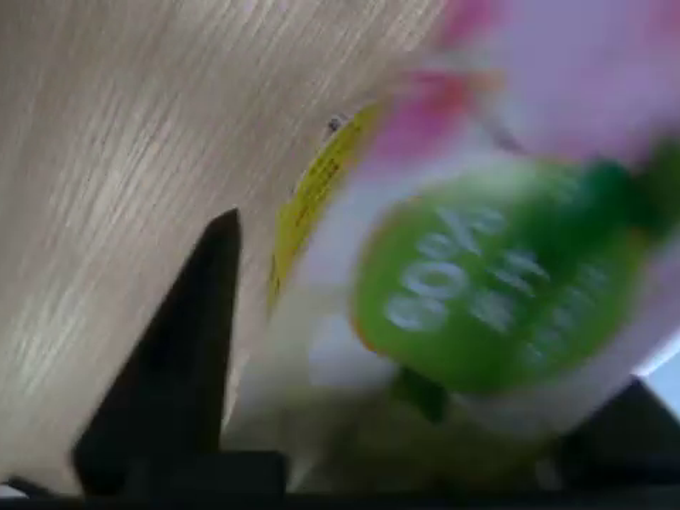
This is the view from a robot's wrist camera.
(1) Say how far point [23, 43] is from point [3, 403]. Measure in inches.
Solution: Around 7.9 in.
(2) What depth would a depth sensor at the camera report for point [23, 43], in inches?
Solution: Around 6.6 in.
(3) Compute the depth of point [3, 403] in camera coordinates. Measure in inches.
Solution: Around 10.0 in.
